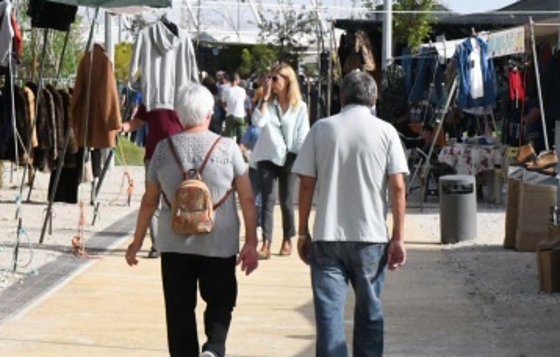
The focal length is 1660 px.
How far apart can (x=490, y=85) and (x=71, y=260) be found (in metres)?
10.2

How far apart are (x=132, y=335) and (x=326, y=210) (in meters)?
2.92

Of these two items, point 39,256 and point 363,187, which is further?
point 39,256

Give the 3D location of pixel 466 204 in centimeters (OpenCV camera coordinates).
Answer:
(216, 30, 1924)

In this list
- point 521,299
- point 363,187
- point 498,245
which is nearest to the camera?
point 363,187

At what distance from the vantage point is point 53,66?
28.6 metres

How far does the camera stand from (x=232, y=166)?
975 cm

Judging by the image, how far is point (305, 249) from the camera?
31.8 feet

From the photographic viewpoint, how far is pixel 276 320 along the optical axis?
509 inches

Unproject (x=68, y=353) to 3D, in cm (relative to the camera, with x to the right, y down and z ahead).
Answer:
(-142, 117, 1112)

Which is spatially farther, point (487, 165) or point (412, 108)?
point (412, 108)

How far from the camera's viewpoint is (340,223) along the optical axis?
951 centimetres

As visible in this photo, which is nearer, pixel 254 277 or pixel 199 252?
pixel 199 252

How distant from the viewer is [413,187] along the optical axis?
28123 mm

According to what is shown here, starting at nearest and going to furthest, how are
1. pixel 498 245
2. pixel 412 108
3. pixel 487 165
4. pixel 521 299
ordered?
pixel 521 299 → pixel 498 245 → pixel 487 165 → pixel 412 108

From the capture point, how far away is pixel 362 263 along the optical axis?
9.52 meters

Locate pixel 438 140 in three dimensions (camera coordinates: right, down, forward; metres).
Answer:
(2.70, -0.65, 28.33)

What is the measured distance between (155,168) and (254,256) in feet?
2.55

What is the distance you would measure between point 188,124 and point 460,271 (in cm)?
725

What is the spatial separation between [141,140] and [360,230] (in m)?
23.4

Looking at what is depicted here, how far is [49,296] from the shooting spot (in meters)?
13.9

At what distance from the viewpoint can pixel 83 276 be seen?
15.4 m

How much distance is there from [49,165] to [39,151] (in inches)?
10.2
